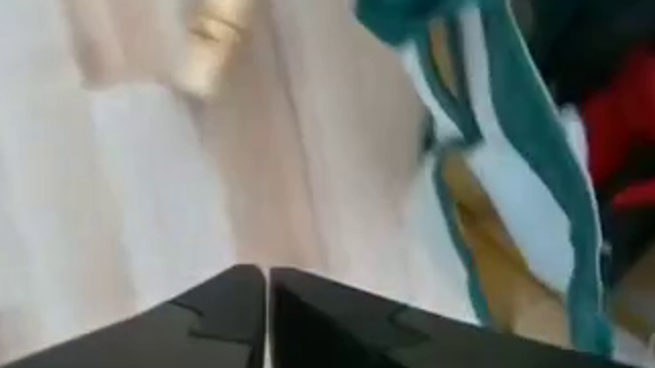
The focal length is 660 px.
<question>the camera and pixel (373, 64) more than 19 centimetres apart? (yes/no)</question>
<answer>Yes.</answer>
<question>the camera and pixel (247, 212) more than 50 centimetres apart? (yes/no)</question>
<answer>No.</answer>
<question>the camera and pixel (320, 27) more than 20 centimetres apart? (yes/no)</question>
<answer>Yes.</answer>
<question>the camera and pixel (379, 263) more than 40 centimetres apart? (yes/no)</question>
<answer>No.</answer>
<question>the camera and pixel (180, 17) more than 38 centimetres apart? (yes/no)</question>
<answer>No.</answer>
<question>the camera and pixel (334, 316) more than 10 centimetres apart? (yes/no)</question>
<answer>No.</answer>
